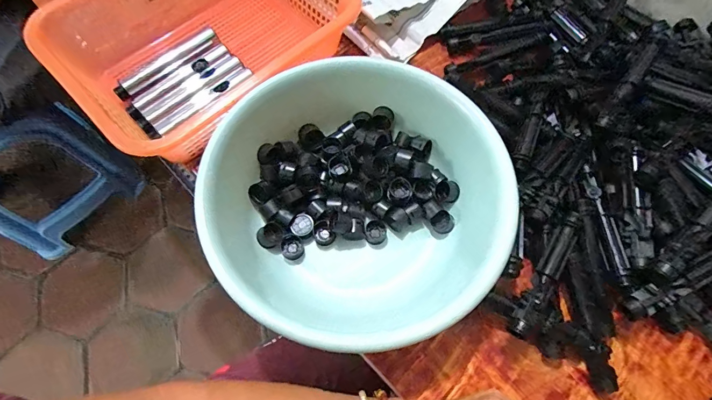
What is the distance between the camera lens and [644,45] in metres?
0.467

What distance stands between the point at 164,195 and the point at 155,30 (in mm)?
770

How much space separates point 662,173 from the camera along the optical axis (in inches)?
16.02

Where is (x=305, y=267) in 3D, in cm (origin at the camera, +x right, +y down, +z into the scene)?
(-5.7, 7.6, 42.6)

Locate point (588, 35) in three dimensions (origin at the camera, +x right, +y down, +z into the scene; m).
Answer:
(0.319, -0.226, 0.519)

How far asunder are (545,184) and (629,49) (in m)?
0.230

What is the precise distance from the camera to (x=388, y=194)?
434 millimetres

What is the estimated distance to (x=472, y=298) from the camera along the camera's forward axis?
32.4 cm

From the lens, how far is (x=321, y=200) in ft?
1.417

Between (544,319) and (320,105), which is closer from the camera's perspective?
(544,319)

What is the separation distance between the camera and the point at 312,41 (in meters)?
0.447

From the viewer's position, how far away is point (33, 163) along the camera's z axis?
1.095 metres

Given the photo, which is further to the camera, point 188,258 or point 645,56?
point 188,258

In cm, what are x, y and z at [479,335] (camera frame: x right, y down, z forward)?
(13.1, 14.3, 40.1)

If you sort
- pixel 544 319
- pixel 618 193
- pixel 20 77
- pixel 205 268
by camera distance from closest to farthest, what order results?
1. pixel 544 319
2. pixel 618 193
3. pixel 20 77
4. pixel 205 268

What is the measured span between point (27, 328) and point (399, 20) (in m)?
1.349

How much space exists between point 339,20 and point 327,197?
0.211 m

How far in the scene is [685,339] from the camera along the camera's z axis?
410 mm

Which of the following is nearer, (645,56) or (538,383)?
(538,383)

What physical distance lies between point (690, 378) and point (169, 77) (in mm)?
706

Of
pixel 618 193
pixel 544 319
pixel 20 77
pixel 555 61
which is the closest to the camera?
pixel 544 319

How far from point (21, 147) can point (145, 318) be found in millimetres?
570

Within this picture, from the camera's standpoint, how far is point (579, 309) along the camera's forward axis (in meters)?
0.389
